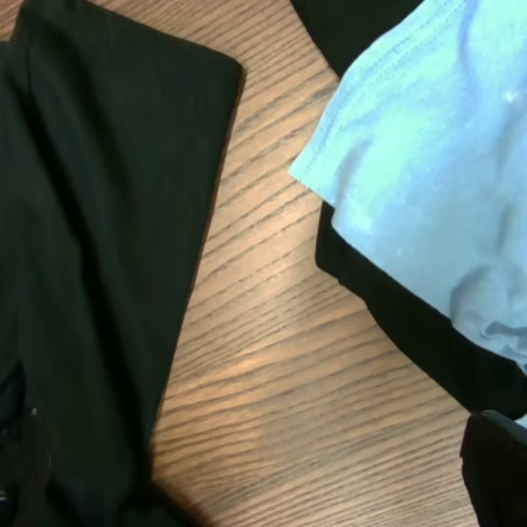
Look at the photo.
**For someone looking through this camera's viewfinder, is the fabric located at [479, 158] on their right or left?**
Right.

**Placing a thin print of this photo face down on a lightbox and looking down through the paper, which side would the fabric located at [479, 158] appear on: left or right?**
Left.

